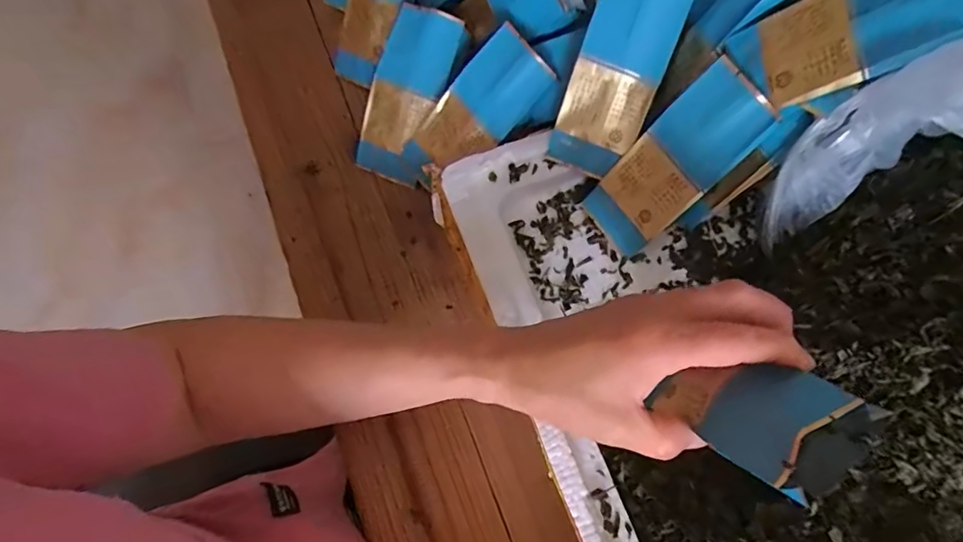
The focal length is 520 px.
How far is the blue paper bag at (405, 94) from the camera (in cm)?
39.4
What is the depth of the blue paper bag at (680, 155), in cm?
34.4
